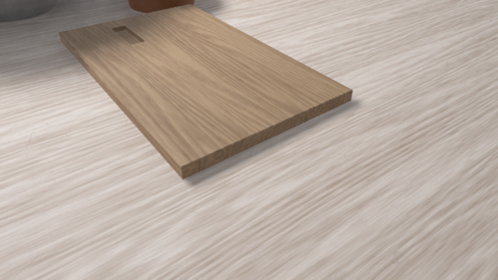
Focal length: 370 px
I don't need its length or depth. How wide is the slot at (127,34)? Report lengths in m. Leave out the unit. 0.013
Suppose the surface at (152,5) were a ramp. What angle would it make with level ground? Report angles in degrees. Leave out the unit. 83
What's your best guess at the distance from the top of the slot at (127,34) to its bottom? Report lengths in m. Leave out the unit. 0.004
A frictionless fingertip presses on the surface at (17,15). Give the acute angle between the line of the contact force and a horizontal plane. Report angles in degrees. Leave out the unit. 46
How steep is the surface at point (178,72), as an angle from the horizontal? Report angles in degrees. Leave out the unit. 0
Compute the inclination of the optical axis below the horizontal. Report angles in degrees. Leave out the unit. 38
